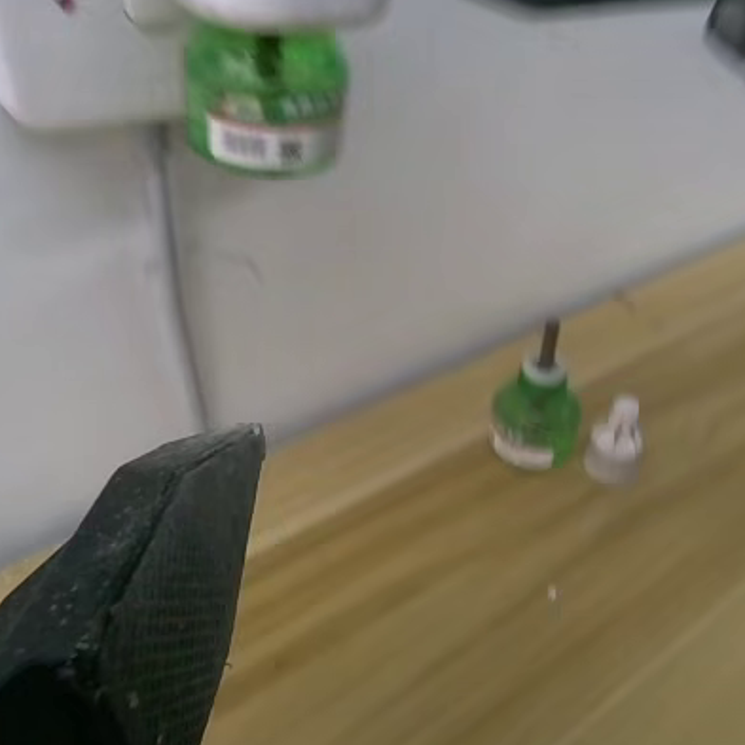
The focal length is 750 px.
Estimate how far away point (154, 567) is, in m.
0.068
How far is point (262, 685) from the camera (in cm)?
28.4
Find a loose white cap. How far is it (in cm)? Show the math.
Location: (613, 446)
Opposite edges: (613, 400), (613, 484)
Apparent span = 484 - 400 = 84 px
Real span ≈ 4.1 cm
Distance from the camera = focal length × real span / apparent span = 750 × 4.1 / 84 = 36.6 cm
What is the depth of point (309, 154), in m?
0.205
